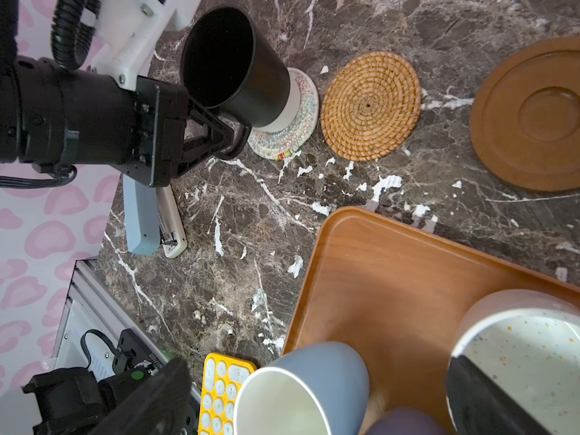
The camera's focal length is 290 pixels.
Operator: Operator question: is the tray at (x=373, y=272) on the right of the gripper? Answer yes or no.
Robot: Yes
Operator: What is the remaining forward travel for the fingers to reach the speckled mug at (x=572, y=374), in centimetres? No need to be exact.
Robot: ~7 cm
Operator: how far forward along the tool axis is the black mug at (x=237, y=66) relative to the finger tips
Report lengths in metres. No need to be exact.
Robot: ~0.29 m
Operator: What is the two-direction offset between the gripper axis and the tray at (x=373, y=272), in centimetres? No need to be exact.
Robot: Right 6 cm, then down 9 cm
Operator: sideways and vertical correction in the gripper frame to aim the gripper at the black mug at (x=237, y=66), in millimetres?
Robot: Left 89 mm, then up 80 mm
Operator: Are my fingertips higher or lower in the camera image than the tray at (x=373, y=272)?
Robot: Lower
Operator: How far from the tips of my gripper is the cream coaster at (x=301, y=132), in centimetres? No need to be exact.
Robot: ~27 cm
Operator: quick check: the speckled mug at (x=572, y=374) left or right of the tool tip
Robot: Right
